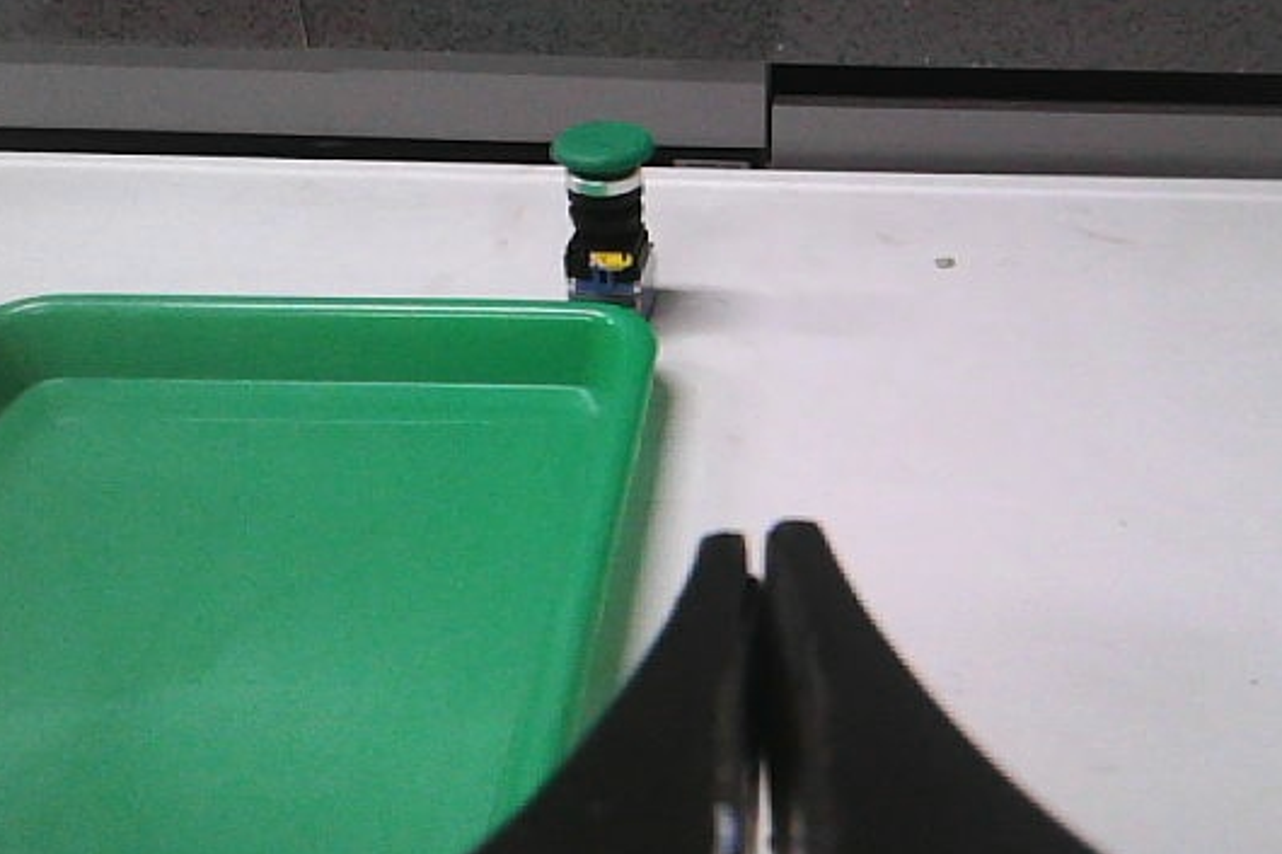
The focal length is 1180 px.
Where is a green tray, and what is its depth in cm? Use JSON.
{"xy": [310, 545], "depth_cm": 36.7}
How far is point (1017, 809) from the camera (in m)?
0.07
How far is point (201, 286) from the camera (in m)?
0.51
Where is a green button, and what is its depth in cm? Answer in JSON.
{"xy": [601, 151], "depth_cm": 43.5}
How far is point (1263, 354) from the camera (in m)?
0.45
